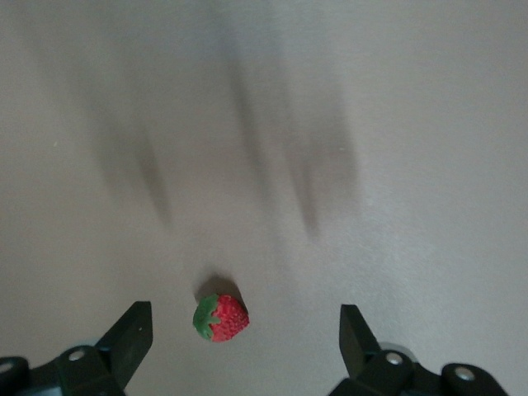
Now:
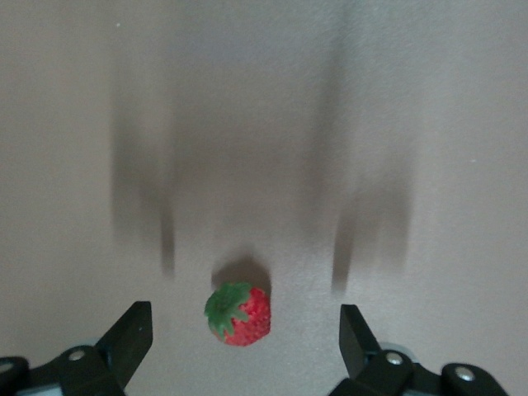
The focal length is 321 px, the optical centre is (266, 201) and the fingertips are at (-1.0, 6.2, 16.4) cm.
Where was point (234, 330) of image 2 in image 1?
[213, 331]
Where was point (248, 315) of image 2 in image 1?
[220, 318]
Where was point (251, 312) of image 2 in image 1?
[222, 315]
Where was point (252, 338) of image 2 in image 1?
[231, 333]
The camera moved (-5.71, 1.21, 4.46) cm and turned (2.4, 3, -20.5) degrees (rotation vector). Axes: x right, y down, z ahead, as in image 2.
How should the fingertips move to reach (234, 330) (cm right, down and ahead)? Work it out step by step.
In image 1: (213, 331)
Lens distortion: small
With the camera's turn undone = (213, 331) rotated by (-2.4, -3, 20.5) degrees = (149, 318)
Parallax in x = 149 - 234 = -85 px
Pixels from centre = 149 - 266 = -117 px
Depth = (focal length × move right - pixels from centre × move ahead) / parallax = (321 × (-5.71) - (-117) × 4.46) / (-85) = (-1832.91 - (-521.82)) / (-85) = -1311.09 / (-85) = 15.4 cm
Right of the camera = (x - centre x) × depth / focal length = (234 - 266) × 15.4 / 321 = -1.5 cm
Down from the camera = (y - centre y) × depth / focal length = (330 - 201) × 15.4 / 321 = 6.2 cm
Offset = (right, down, depth) - fingertips = (-1.5, 6.2, 15.4) - (-1.0, 6.2, 16.4) = (-0.5, 0.0, -1.0) cm
Between the fingers? yes
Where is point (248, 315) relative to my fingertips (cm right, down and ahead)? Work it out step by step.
In image 1: (220, 318)
Lens distortion: small
With the camera's turn undone = (220, 318) rotated by (-2.4, -3, 20.5) degrees = (161, 307)
Parallax in x = 161 - 248 = -87 px
Pixels from centre = 161 - 266 = -105 px
Depth = (focal length × move right - pixels from centre × move ahead) / parallax = (321 × (-5.71) - (-105) × 4.46) / (-87) = (-1832.91 - (-468.3)) / (-87) = -1364.61 / (-87) = 15.7 cm
Right of the camera = (x - centre x) × depth / focal length = (248 - 266) × 15.7 / 321 = -0.9 cm
Down from the camera = (y - centre y) × depth / focal length = (315 - 201) × 15.7 / 321 = 5.6 cm
Offset = (right, down, depth) - fingertips = (-0.9, 5.6, 15.7) - (-1.0, 6.2, 16.4) = (0.1, -0.6, -0.7) cm
Between the fingers? yes
